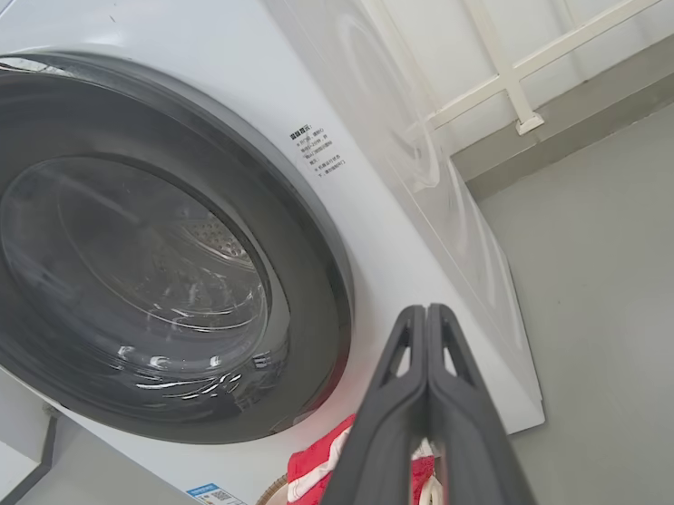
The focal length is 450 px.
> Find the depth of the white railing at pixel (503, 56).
The camera is 1175 millimeters from the white railing at pixel (503, 56).
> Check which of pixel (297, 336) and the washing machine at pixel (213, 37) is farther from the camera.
That would be pixel (297, 336).
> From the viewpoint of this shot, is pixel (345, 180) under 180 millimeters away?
no
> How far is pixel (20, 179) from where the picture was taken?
Roughly 503 millimeters.
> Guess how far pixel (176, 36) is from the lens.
Close to 396 millimeters.
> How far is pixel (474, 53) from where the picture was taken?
I'd say 1232 millimeters.
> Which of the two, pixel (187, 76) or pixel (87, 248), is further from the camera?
Pixel (87, 248) is further.
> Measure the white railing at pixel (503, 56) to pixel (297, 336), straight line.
My estimate is 1041 millimeters.
